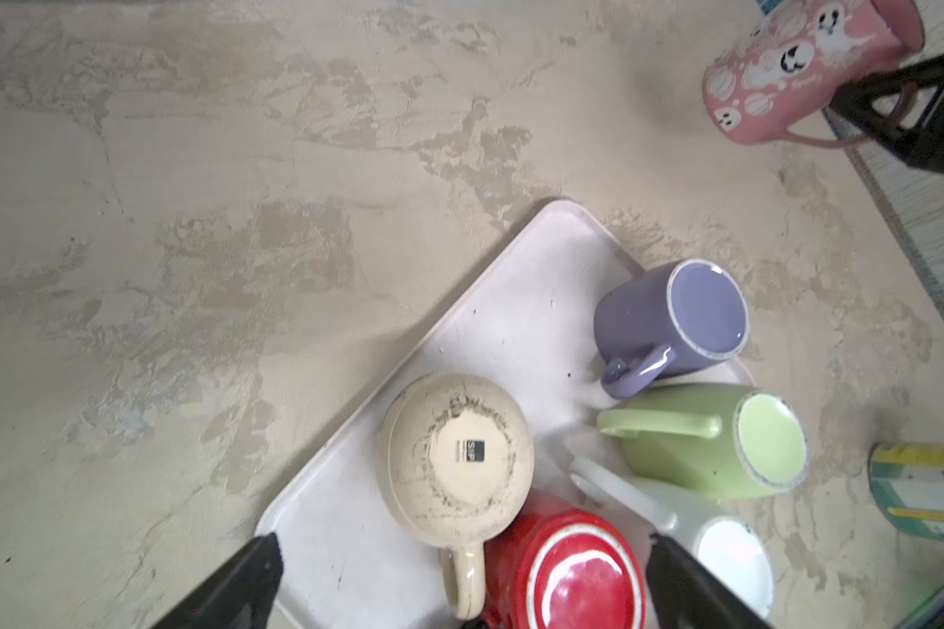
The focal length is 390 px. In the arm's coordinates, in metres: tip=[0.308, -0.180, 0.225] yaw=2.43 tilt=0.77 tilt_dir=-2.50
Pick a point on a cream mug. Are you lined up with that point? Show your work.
Cream mug: at (453, 438)
Spot straight below the gripper: (411, 465)
Error right in the image ≈ 0.023 m
Error up in the image ≈ 0.013 m
Image right, in the arm's axes = (cos(yaw), sin(yaw)) = (cos(2.43), sin(2.43)) = (-0.757, 0.653)
Image up, in the arm's axes = (-sin(yaw), cos(yaw)) = (-0.653, -0.757)
Move = error right × image right + error up × image up = 0.023 × (-0.757, 0.653) + 0.013 × (-0.653, -0.757) = (-0.026, 0.005) m
New position = tip + move = (0.308, -0.180) + (-0.026, 0.005) = (0.282, -0.175) m
Length of the move = √((-0.026)² + 0.005²) = 0.026 m
Lined up (within 0.02 m)? 0.026 ≥ 0.02, so no
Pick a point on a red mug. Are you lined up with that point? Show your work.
Red mug: at (565, 581)
Spot straight below the gripper: (411, 465)
Error right in the image ≈ 0.087 m
Error up in the image ≈ -0.057 m
Image right, in the arm's axes = (cos(yaw), sin(yaw)) = (cos(2.43), sin(2.43)) = (-0.757, 0.653)
Image up, in the arm's axes = (-sin(yaw), cos(yaw)) = (-0.653, -0.757)
Move = error right × image right + error up × image up = 0.087 × (-0.757, 0.653) + (-0.057) × (-0.653, -0.757) = (-0.029, 0.100) m
New position = tip + move = (0.308, -0.180) + (-0.029, 0.100) = (0.279, -0.080) m
Length of the move = √((-0.029)² + 0.100²) = 0.104 m
Lined up (within 0.02 m)? 0.104 ≥ 0.02, so no
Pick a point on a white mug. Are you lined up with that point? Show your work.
White mug: at (689, 518)
Spot straight below the gripper: (411, 465)
Error right in the image ≈ 0.167 m
Error up in the image ≈ -0.032 m
Image right, in the arm's axes = (cos(yaw), sin(yaw)) = (cos(2.43), sin(2.43)) = (-0.757, 0.653)
Image up, in the arm's axes = (-sin(yaw), cos(yaw)) = (-0.653, -0.757)
Move = error right × image right + error up × image up = 0.167 × (-0.757, 0.653) + (-0.032) × (-0.653, -0.757) = (-0.106, 0.133) m
New position = tip + move = (0.308, -0.180) + (-0.106, 0.133) = (0.202, -0.047) m
Length of the move = √((-0.106)² + 0.133²) = 0.170 m
Lined up (within 0.02 m)? 0.170 ≥ 0.02, so no
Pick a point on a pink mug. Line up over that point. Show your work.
Pink mug: at (843, 30)
Spot straight below the gripper: (411, 465)
Error right in the image ≈ 0.288 m
Error up in the image ≈ 0.267 m
Image right, in the arm's axes = (cos(yaw), sin(yaw)) = (cos(2.43), sin(2.43)) = (-0.757, 0.653)
Image up, in the arm's axes = (-sin(yaw), cos(yaw)) = (-0.653, -0.757)
Move = error right × image right + error up × image up = 0.288 × (-0.757, 0.653) + 0.267 × (-0.653, -0.757) = (-0.392, -0.014) m
New position = tip + move = (0.308, -0.180) + (-0.392, -0.014) = (-0.084, -0.194) m
Length of the move = √((-0.392)² + (-0.014)²) = 0.392 m
Lined up before moving (within 0.02 m)? 0.392 ≥ 0.02, so no
